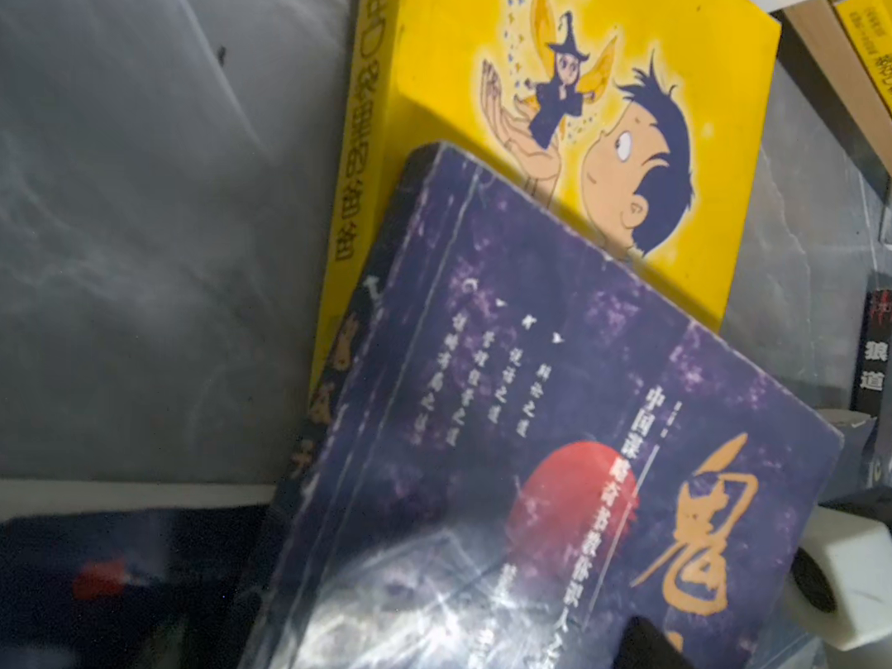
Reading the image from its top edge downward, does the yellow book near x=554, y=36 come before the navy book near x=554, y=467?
yes
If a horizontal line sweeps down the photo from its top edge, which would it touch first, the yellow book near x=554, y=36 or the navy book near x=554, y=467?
the yellow book
